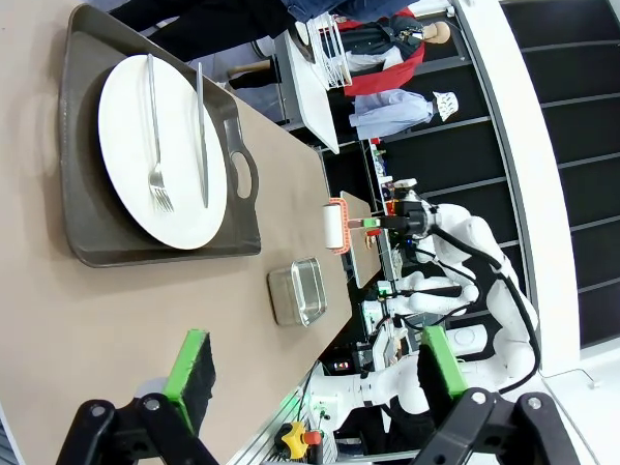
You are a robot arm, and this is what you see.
* **the spot at pixel (265, 452) or the spot at pixel (543, 97) nearer camera:** spot at pixel (265, 452)
* **the spot at pixel (261, 327) or the spot at pixel (548, 158) nearer camera:** spot at pixel (261, 327)
* **the spot at pixel (608, 193) or the spot at pixel (5, 279) nearer camera:** spot at pixel (5, 279)
